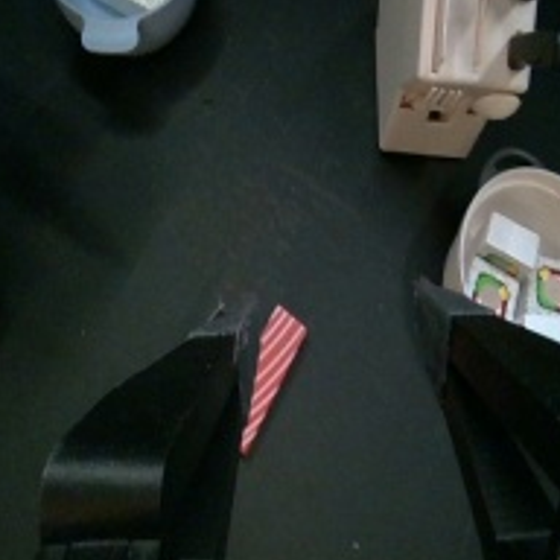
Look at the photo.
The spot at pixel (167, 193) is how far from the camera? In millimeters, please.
The depth is 382mm.
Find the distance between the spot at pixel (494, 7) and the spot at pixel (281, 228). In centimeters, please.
Best guess: 19.7cm.
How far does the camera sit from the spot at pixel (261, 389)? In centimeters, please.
The depth is 32.5cm.
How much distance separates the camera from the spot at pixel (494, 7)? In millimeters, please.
The camera is 295mm from the spot at pixel (494, 7).
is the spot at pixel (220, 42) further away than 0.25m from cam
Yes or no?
yes
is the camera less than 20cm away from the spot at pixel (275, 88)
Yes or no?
no
